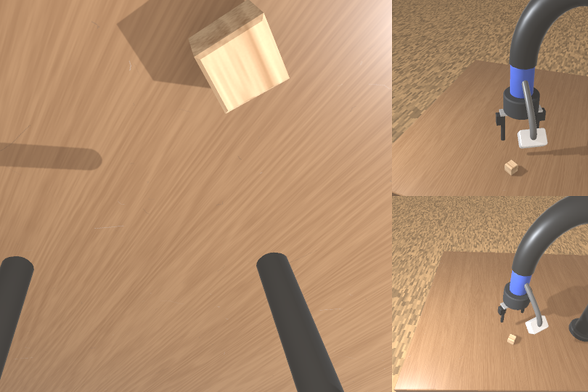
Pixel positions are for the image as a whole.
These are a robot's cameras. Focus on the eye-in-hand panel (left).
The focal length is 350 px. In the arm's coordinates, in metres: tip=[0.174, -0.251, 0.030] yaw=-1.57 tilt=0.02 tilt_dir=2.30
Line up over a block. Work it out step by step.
Block: pixel (239, 56)
Where the gripper would land: (146, 167)
Offset right in the picture: about 0.029 m
Offset up in the picture: about 0.058 m
Picture right, in the arm's axes = (cos(yaw), sin(yaw)) = (cos(-1.57), sin(-1.57)) = (0.001, -1.000)
Picture up, in the arm's axes = (-sin(yaw), cos(yaw)) = (1.000, 0.001)
Move = offset right * picture right + offset up * picture up = 0.029 * (0.001, -1.000) + 0.058 * (1.000, 0.001) = (0.058, -0.029) m
Goal = tip + move = (0.174, -0.251) + (0.058, -0.029) = (0.232, -0.280) m
Distance to move = sqrt(0.058^2 + (-0.029)^2) = 0.065 m
Lined up already (within 0.02 m)? 0.065 >= 0.02, so no
